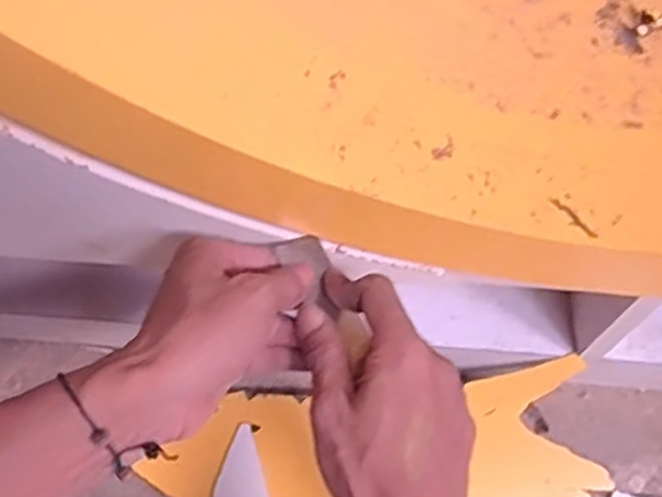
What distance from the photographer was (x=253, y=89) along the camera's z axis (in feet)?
1.26

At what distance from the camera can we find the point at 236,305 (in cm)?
35.3

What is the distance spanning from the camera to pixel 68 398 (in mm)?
311

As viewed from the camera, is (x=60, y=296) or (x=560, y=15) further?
(x=60, y=296)

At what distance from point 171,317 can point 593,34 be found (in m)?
0.34

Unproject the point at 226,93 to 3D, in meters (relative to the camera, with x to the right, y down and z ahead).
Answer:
(-0.055, -0.081, 0.377)

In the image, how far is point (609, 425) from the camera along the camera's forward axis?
2.231 ft

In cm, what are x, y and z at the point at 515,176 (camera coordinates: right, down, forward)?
(10.6, -4.2, 43.6)

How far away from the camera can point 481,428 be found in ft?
2.07

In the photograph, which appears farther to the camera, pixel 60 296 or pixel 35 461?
pixel 60 296

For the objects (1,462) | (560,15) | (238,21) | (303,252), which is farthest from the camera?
(560,15)

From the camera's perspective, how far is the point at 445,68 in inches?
18.13

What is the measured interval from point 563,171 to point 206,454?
0.38m

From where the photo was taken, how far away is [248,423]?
0.64m

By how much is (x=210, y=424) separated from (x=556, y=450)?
0.29 metres

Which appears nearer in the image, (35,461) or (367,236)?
(35,461)

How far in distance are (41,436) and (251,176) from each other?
200 millimetres

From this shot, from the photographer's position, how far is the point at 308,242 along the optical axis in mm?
453

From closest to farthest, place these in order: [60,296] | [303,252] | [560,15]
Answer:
[303,252] → [560,15] → [60,296]

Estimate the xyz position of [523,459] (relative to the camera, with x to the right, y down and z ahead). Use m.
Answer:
(0.156, 0.172, 0.620)

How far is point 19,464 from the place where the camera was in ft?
0.97

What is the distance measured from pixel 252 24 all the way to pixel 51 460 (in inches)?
9.74

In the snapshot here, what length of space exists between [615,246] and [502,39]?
15.6 centimetres
